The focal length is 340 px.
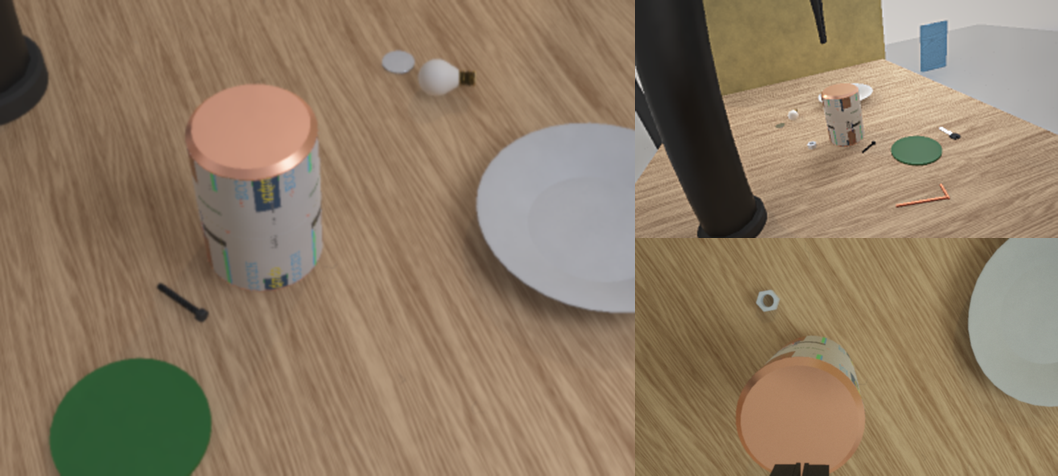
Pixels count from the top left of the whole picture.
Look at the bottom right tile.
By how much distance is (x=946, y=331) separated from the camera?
0.967ft

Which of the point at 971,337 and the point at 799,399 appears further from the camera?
the point at 971,337

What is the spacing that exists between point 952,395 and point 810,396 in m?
0.166

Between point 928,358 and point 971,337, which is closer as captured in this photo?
point 971,337

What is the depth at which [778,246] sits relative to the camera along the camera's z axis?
0.278 metres

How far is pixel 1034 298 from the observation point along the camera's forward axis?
28.8cm

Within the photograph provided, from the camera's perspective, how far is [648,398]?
297 millimetres

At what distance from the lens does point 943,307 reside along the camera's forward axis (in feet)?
0.954

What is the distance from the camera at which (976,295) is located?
270mm

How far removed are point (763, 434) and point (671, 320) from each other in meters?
0.158

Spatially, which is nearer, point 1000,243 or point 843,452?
point 843,452

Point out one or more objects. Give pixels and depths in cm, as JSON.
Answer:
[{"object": "plate", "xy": [1019, 320], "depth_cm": 29.1}, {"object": "can", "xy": [802, 406], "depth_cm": 18.8}, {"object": "nut", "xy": [761, 303], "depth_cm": 27.8}]

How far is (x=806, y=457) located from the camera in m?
0.194

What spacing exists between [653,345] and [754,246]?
0.396 feet

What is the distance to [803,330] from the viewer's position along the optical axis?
11.45 inches

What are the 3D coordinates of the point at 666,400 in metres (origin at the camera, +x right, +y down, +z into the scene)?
(-0.158, 0.038, 0.298)

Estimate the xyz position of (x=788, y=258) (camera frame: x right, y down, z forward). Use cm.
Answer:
(-4.8, -8.1, 28.0)

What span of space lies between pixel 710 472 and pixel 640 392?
3.75 inches
